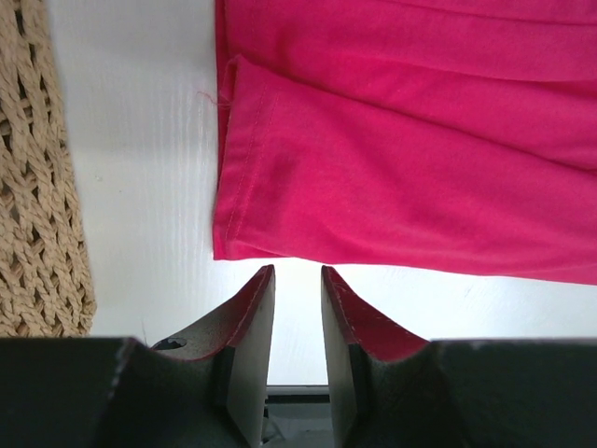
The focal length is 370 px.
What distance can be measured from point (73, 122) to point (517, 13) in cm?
23.2

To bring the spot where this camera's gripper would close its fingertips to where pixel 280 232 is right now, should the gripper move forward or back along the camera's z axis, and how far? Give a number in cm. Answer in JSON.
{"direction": "forward", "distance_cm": 8.9}

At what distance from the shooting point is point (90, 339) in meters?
0.034

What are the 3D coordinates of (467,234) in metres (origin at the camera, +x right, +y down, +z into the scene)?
(0.118, 0.002, 0.247)

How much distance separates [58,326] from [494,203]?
28.8 centimetres

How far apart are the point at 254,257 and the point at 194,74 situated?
128 mm

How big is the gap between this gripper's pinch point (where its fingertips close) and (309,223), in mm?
88

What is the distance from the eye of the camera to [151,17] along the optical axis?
170 mm

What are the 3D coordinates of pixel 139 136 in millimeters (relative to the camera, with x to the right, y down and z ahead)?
(-87, -54, 208)

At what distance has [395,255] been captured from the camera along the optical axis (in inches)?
10.23

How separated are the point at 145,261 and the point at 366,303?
0.211 metres

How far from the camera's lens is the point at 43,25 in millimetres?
164

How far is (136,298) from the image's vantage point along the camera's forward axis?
11.50 inches

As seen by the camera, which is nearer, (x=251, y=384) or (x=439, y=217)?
(x=251, y=384)

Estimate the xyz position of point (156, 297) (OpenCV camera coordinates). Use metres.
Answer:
(-0.110, 0.052, 0.293)

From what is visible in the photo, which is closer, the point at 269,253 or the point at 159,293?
the point at 269,253

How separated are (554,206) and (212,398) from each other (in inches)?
10.59

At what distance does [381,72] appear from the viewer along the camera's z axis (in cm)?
19.0

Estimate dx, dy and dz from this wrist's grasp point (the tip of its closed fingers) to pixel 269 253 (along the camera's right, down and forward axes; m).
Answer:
(-0.016, -0.002, 0.114)

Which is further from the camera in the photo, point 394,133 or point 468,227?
point 468,227

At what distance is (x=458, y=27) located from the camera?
174mm

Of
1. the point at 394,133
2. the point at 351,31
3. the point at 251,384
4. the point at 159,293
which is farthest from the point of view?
the point at 159,293

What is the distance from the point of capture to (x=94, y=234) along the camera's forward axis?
0.249 meters

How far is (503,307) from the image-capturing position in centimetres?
34.1

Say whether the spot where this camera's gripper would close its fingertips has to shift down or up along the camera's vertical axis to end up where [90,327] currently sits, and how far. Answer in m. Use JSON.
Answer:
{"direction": "down", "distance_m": 0.056}

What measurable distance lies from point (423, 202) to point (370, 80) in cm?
8.3

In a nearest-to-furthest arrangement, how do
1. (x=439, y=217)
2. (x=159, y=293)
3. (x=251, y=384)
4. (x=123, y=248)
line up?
(x=251, y=384), (x=439, y=217), (x=123, y=248), (x=159, y=293)
